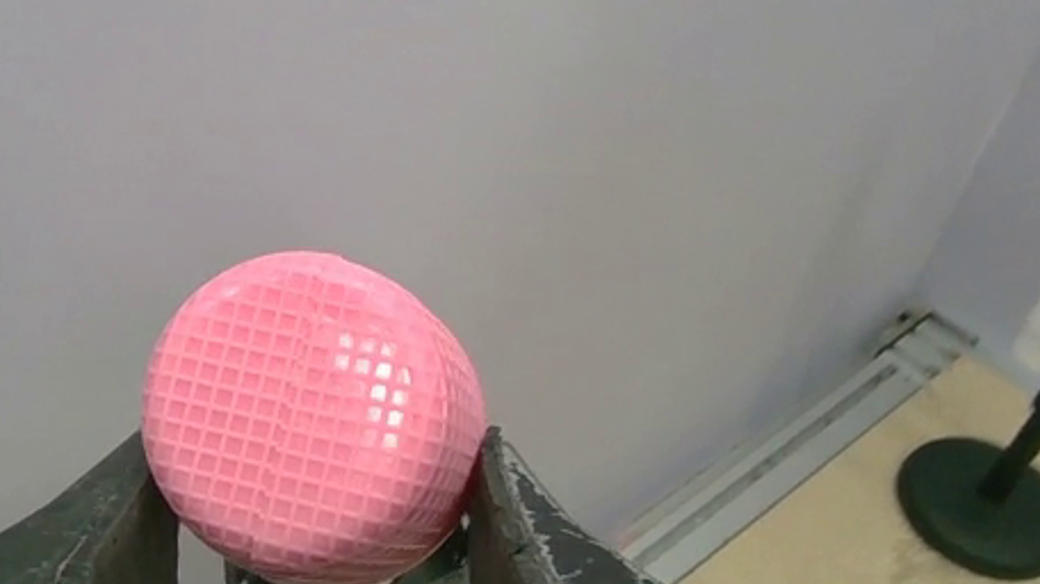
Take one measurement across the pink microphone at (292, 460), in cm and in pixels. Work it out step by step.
Real size ≈ 4.1 cm
Edge pixels: (240, 566), (384, 276)
Size in pixels = sqrt((384 - 240)^2 + (566 - 276)^2) = 324 px
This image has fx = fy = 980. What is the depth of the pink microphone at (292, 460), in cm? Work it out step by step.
Distance = focal length * real size / size in pixels = 980 * 4.1 / 324 = 12.4 cm
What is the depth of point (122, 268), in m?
0.312
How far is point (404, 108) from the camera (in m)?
0.347
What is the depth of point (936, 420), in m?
0.740
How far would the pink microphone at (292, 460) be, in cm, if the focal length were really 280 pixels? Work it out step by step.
Distance = focal length * real size / size in pixels = 280 * 4.1 / 324 = 3.5 cm
